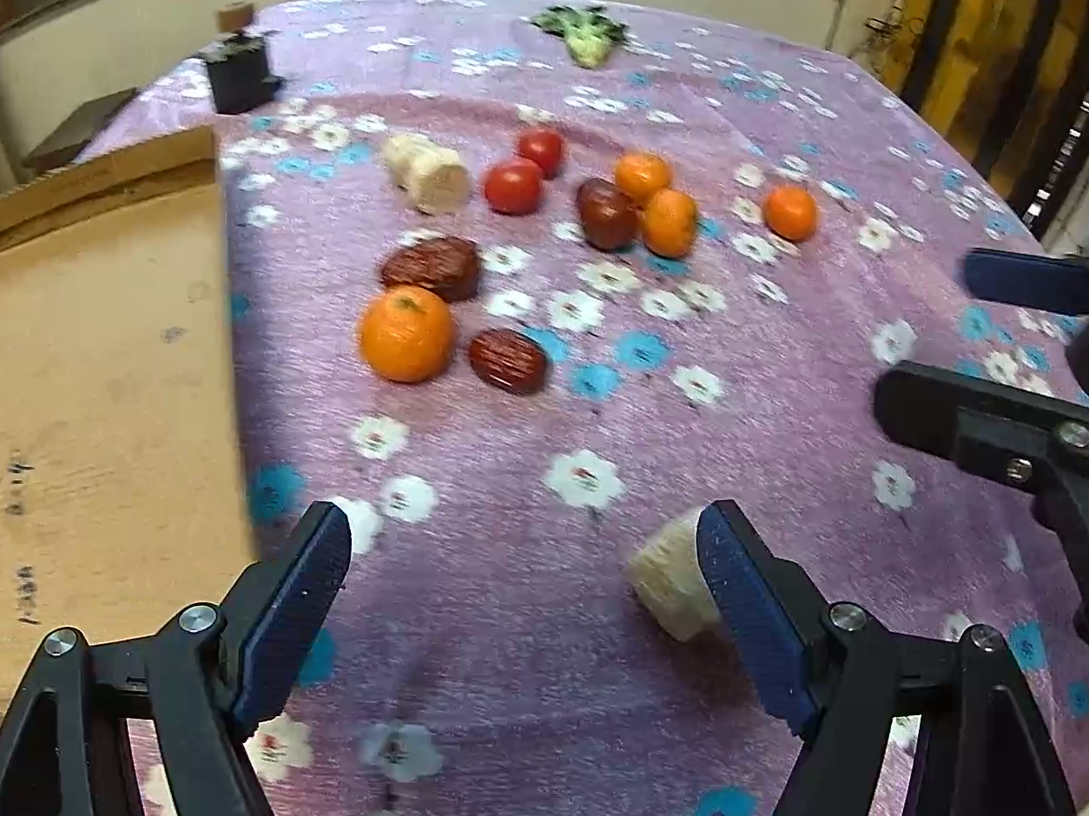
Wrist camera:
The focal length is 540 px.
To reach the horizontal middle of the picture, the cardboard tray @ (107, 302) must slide right.
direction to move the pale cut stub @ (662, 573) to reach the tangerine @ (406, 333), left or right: left
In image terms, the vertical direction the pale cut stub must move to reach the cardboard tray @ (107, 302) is up.
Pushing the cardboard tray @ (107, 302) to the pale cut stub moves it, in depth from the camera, closer
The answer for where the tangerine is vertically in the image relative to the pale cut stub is up.
